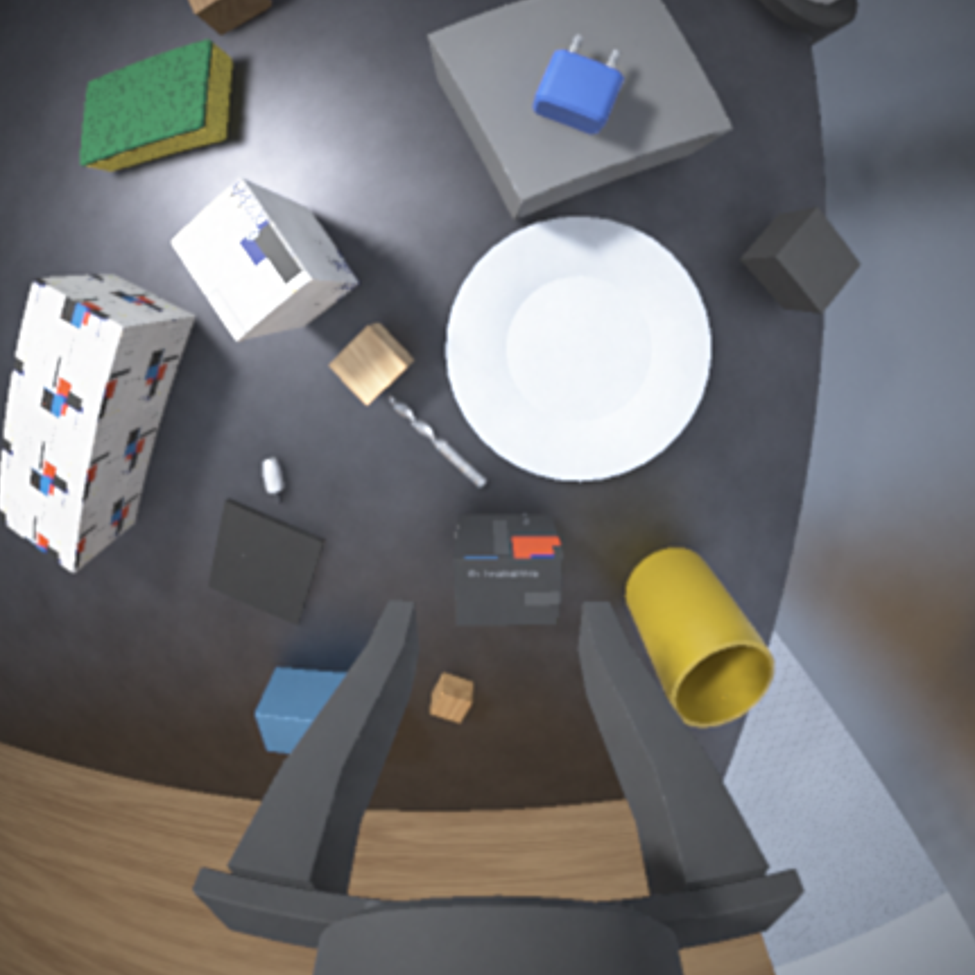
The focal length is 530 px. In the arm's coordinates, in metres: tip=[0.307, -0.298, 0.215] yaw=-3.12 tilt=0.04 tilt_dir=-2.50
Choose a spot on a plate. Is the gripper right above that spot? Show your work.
Plate: at (577, 349)
Going straight down, the gripper lands at: (489, 442)
Gap right in the image: about 0.054 m
Gap up in the image: about 0.061 m
Image right, in the arm's axes = (cos(yaw), sin(yaw)) = (cos(-3.12), sin(-3.12)) = (-1.000, -0.022)
Image up, in the arm's axes = (-sin(yaw), cos(yaw)) = (0.022, -1.000)
Move = gap right * image right + gap up * image up = 0.054 * (-1.000, -0.022) + 0.061 * (0.022, -1.000) = (-0.053, -0.062) m
New position = tip + move = (0.307, -0.298) + (-0.053, -0.062) = (0.254, -0.360) m
Length of the move = sqrt((-0.053)^2 + (-0.062)^2) = 0.082 m
Lined up (within 0.02 m)? 0.082 >= 0.02, so no
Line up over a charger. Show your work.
Charger: at (577, 89)
Going straight down, the gripper lands at: (489, 442)
Gap right in the image: about 0.037 m
Gap up in the image: about 0.192 m
Image right, in the arm's axes = (cos(yaw), sin(yaw)) = (cos(-3.12), sin(-3.12)) = (-1.000, -0.022)
Image up, in the arm's axes = (-sin(yaw), cos(yaw)) = (0.022, -1.000)
Move = gap right * image right + gap up * image up = 0.037 * (-1.000, -0.022) + 0.192 * (0.022, -1.000) = (-0.033, -0.193) m
New position = tip + move = (0.307, -0.298) + (-0.033, -0.193) = (0.274, -0.491) m
Length of the move = sqrt((-0.033)^2 + (-0.193)^2) = 0.196 m
Lined up to begin with (within 0.02 m)? 0.196 >= 0.02, so no
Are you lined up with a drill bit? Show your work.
Drill bit: at (439, 444)
Going straight down, the gripper lands at: (489, 442)
Gap right in the image: about -0.031 m
Gap up in the image: about 0.001 m
Image right, in the arm's axes = (cos(yaw), sin(yaw)) = (cos(-3.12), sin(-3.12)) = (-1.000, -0.022)
Image up, in the arm's axes = (-sin(yaw), cos(yaw)) = (0.022, -1.000)
Move = gap right * image right + gap up * image up = -0.031 * (-1.000, -0.022) + 0.001 * (0.022, -1.000) = (0.031, 0.000) m
New position = tip + move = (0.307, -0.298) + (0.031, 0.000) = (0.338, -0.298) m
Length of the move = sqrt(0.031^2 + 0.000^2) = 0.031 m
Lined up (within 0.02 m)? 0.031 >= 0.02, so no
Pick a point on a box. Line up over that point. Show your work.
Box: at (263, 261)
Going straight down, the gripper lands at: (489, 442)
Gap right in the image: about -0.101 m
Gap up in the image: about 0.114 m
Image right, in the arm's axes = (cos(yaw), sin(yaw)) = (cos(-3.12), sin(-3.12)) = (-1.000, -0.022)
Image up, in the arm's axes = (-sin(yaw), cos(yaw)) = (0.022, -1.000)
Move = gap right * image right + gap up * image up = -0.101 * (-1.000, -0.022) + 0.114 * (0.022, -1.000) = (0.104, -0.112) m
New position = tip + move = (0.307, -0.298) + (0.104, -0.112) = (0.411, -0.410) m
Length of the move = sqrt(0.104^2 + (-0.112)^2) = 0.153 m
Lined up to begin with (within 0.02 m)? 0.153 >= 0.02, so no
